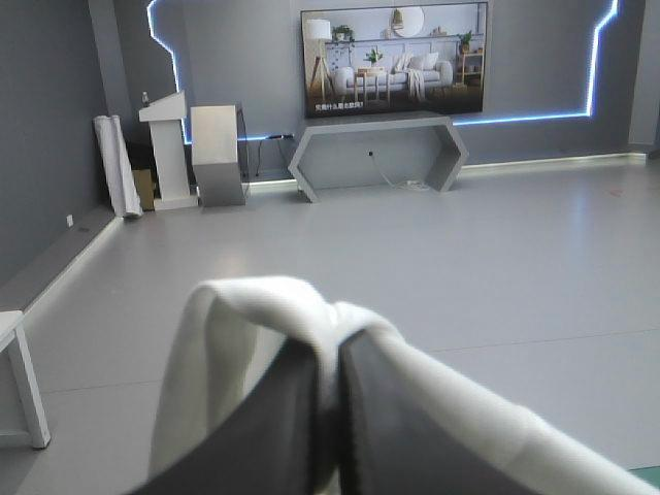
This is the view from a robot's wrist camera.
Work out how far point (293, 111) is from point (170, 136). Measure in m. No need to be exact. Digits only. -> 1.2
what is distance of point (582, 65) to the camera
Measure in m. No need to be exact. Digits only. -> 5.1
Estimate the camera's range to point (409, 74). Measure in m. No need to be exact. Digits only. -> 5.1
